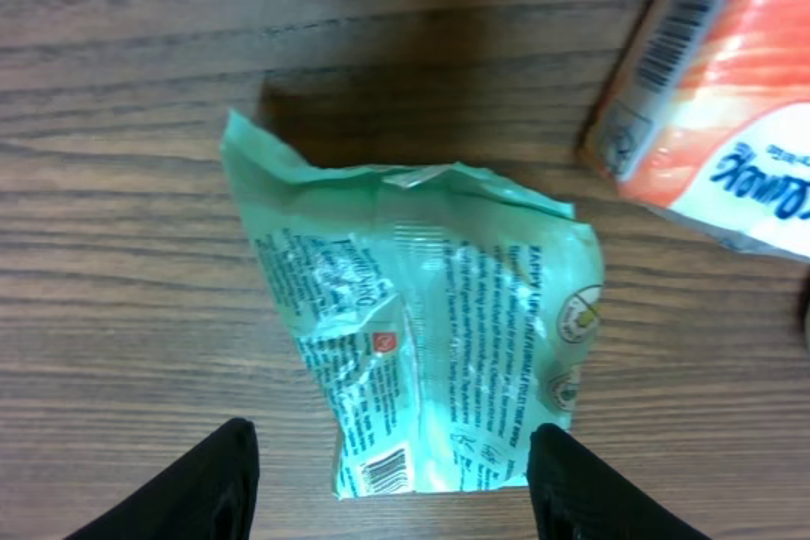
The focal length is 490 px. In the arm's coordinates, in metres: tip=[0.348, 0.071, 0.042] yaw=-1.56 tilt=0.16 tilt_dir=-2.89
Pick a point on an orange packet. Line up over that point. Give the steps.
Orange packet: at (734, 140)
Going straight down, the gripper lands at: (391, 298)
Offset right in the image ≈ 0.059 m
Offset up in the image ≈ 0.054 m
Image right, in the arm's axes = (cos(yaw), sin(yaw)) = (cos(-1.56), sin(-1.56)) = (0.011, -1.000)
Image up, in the arm's axes = (-sin(yaw), cos(yaw)) = (1.000, 0.011)
Move = offset right * image right + offset up * image up = 0.059 * (0.011, -1.000) + 0.054 * (1.000, 0.011) = (0.055, -0.058) m
Goal = tip + move = (0.348, 0.071) + (0.055, -0.058) = (0.403, 0.013) m
Distance to move = sqrt(0.055^2 + (-0.058)^2) = 0.080 m
Lined up before the move (within 0.02 m)? 0.080 >= 0.02, so no
